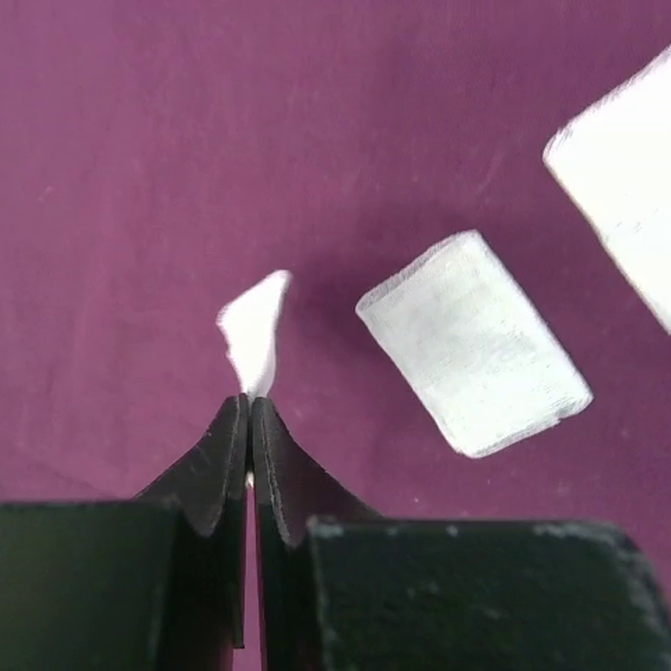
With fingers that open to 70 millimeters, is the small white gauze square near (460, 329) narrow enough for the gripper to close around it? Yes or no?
yes

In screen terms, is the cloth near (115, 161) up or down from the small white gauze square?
up

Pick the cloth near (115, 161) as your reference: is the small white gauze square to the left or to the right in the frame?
right

